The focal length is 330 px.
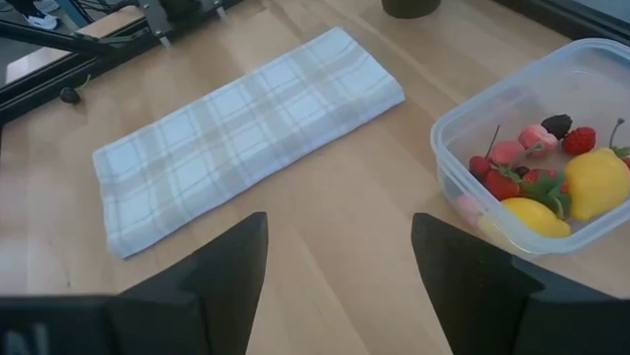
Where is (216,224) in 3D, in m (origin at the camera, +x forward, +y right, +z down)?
(0.345, -0.106, 0.050)

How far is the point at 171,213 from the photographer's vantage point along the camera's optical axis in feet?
1.133

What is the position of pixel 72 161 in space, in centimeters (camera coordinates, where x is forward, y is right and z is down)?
(44.9, -33.9, -2.2)

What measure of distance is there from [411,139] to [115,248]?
0.334 m

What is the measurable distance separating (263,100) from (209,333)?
1.214 feet

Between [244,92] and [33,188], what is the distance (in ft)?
1.045

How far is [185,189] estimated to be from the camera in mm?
355

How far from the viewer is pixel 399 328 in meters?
0.257

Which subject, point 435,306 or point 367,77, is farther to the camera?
point 367,77

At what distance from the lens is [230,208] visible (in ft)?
1.154

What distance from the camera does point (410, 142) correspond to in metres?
0.347

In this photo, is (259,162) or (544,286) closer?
(544,286)

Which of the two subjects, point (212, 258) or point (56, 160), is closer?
point (212, 258)

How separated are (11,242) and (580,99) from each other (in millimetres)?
646

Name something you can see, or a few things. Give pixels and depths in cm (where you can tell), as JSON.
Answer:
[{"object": "long pale checked cloth", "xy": [246, 131], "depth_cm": 37.9}, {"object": "produce", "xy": [542, 182], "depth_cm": 25.7}, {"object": "small clear rectangular plastic tupperware", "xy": [466, 126]}]

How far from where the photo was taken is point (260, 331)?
0.279 m

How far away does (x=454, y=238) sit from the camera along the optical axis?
8.4cm

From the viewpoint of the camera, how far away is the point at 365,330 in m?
0.262
